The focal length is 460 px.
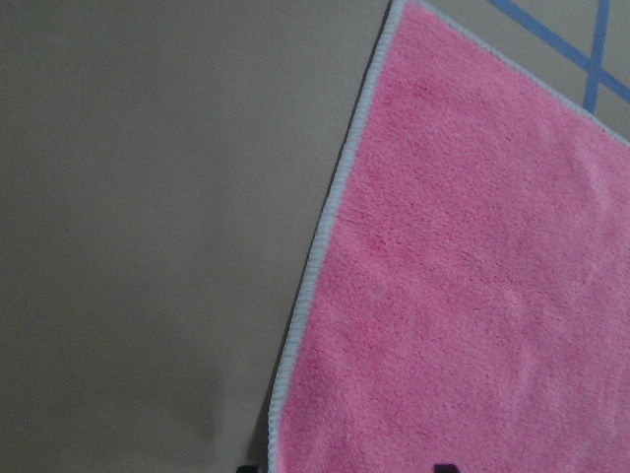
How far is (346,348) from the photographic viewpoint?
192 millimetres

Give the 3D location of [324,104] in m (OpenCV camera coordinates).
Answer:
(0.004, -0.060, 0.205)

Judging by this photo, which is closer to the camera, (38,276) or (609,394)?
(38,276)

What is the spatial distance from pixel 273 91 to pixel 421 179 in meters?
0.081

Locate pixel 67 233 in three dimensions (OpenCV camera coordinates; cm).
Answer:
(-8.6, -0.2, 15.9)

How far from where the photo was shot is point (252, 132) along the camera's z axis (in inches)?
7.47

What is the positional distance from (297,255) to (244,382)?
5.5 cm

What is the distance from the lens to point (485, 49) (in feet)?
0.808

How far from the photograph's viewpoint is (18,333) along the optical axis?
15.0 centimetres

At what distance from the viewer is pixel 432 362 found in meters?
0.208

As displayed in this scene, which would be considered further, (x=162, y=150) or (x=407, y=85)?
(x=407, y=85)

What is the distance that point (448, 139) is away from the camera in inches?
8.94

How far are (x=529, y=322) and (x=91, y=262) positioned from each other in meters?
0.204

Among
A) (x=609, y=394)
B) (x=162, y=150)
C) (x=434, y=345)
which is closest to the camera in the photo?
(x=162, y=150)

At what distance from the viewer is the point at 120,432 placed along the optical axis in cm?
15.8

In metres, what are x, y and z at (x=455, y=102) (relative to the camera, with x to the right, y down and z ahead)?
(0.071, -0.069, 0.232)

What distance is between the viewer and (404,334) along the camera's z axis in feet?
0.669

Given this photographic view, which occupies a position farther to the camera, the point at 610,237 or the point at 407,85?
the point at 610,237

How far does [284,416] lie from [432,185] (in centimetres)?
12.4

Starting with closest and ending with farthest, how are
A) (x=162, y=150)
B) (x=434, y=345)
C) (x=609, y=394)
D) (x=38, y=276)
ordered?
(x=38, y=276) < (x=162, y=150) < (x=434, y=345) < (x=609, y=394)

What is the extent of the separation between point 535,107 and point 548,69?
31 millimetres

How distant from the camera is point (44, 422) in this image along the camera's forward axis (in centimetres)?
15.0

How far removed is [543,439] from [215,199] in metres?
0.199
